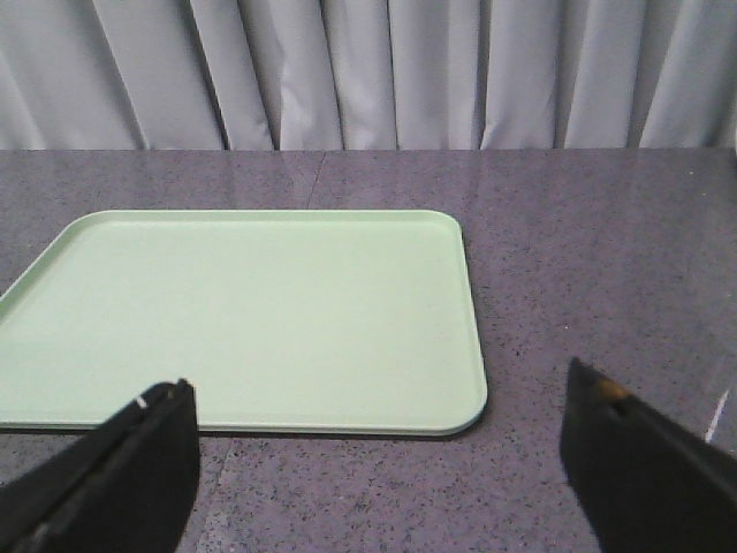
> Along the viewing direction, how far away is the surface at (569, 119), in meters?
0.681 meters
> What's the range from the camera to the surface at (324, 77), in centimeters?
67.7 centimeters
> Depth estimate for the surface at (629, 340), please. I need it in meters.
0.415 meters
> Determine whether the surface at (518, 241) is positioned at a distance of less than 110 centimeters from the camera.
yes
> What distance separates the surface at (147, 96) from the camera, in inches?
27.5 inches
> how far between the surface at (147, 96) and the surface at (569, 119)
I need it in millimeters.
510 millimeters
